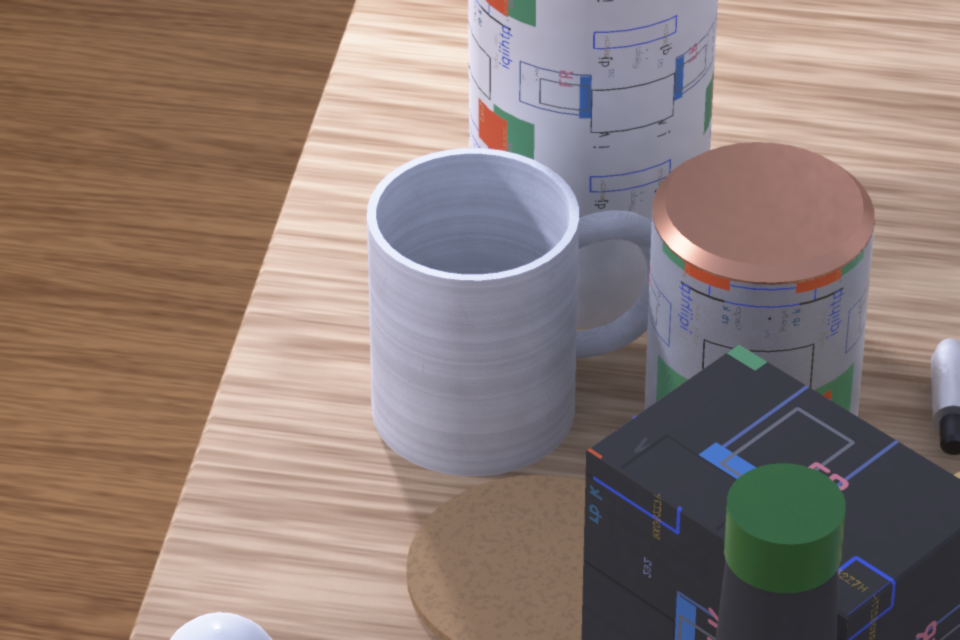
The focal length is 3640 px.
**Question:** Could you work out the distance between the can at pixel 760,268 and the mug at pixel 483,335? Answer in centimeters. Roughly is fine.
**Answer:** 10 cm

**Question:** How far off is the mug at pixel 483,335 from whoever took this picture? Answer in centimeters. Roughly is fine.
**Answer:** 123 cm

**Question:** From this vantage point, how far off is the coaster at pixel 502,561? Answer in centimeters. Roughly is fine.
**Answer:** 123 cm

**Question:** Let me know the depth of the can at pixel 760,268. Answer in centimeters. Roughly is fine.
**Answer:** 118 cm

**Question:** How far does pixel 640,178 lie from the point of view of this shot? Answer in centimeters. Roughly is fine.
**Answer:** 129 cm

